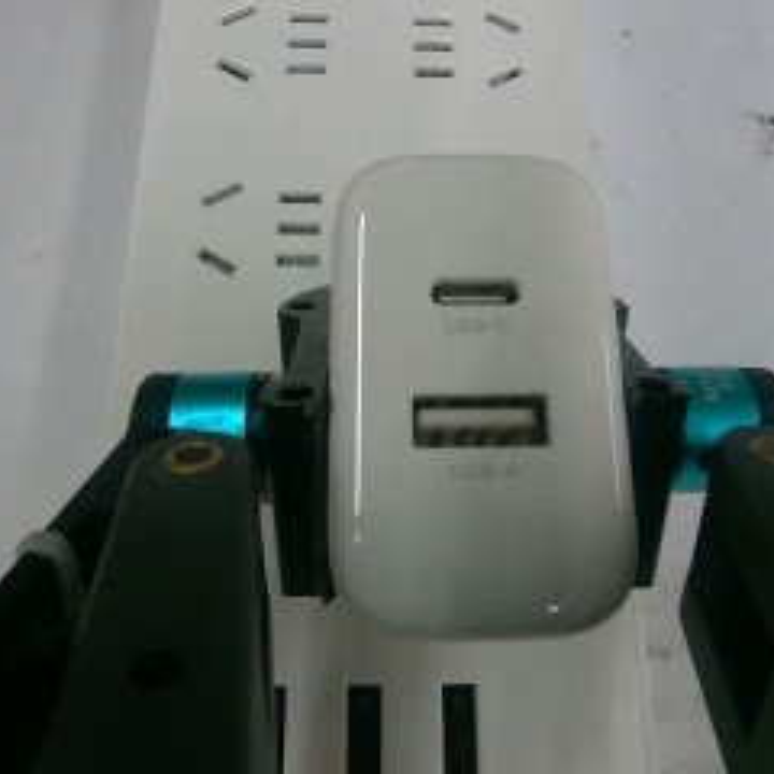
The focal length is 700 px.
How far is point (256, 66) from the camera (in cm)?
13.9
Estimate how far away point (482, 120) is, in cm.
13.6
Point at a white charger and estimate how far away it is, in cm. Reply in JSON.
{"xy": [482, 527], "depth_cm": 7.6}
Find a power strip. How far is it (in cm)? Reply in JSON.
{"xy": [307, 88], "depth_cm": 13.7}
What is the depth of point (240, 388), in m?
0.089
